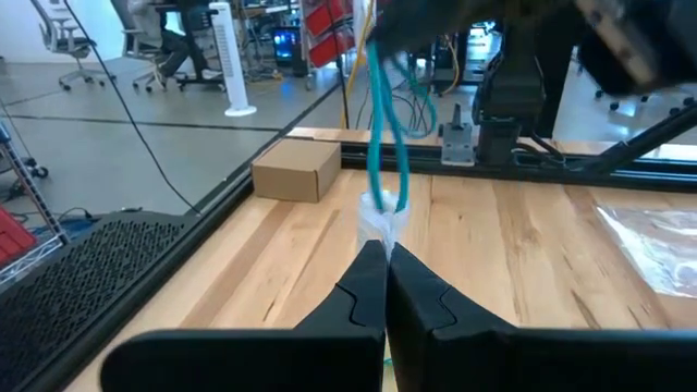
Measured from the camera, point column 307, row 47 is 3.50 meters away.
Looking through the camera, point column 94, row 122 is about 3.32 meters away.
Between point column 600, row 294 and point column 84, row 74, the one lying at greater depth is point column 84, row 74.
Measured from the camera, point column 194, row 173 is 2.27 meters away.
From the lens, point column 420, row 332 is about 0.06 meters away.
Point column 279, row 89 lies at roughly 3.95 meters from the camera.
